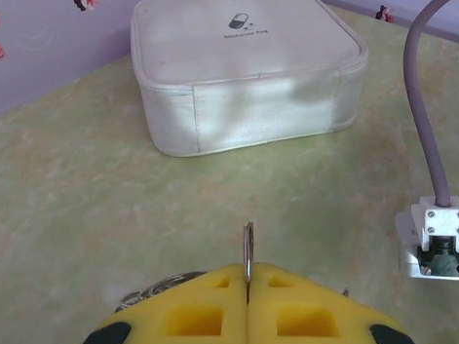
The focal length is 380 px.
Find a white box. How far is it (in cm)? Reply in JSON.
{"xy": [253, 66], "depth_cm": 39.5}
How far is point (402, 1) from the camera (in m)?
0.71
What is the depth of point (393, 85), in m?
0.53
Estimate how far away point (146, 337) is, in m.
0.06
